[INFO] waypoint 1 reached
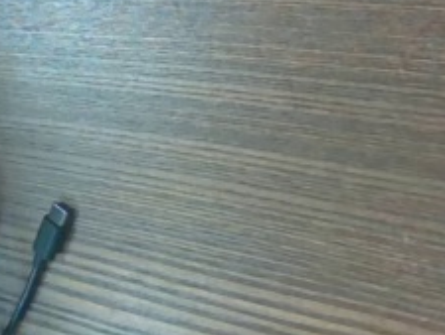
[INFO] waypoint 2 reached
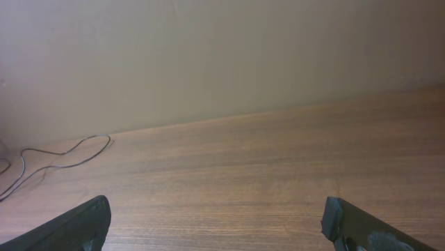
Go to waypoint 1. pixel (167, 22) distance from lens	22.0 cm.
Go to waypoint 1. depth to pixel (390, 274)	21.1 cm.
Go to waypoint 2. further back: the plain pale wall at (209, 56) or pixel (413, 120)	The plain pale wall at (209, 56).
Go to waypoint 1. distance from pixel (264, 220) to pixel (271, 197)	0.9 cm.
